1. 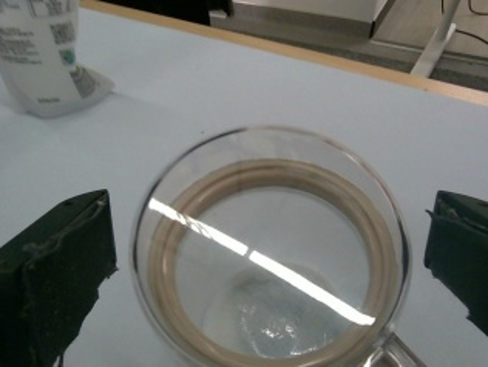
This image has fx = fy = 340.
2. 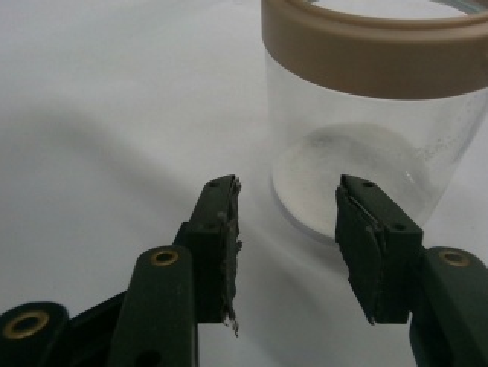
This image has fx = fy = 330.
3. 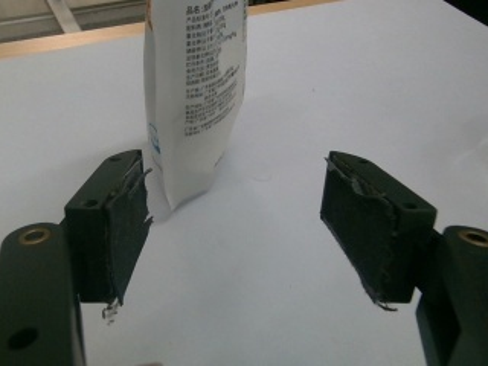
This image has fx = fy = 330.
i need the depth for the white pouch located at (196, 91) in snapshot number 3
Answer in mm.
152 millimeters
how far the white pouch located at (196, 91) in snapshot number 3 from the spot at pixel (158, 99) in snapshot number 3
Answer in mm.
18 millimeters
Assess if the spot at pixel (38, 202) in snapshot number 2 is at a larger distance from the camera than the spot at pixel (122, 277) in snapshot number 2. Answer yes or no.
yes
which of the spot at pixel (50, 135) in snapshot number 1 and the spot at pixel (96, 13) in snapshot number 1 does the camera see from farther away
the spot at pixel (96, 13) in snapshot number 1
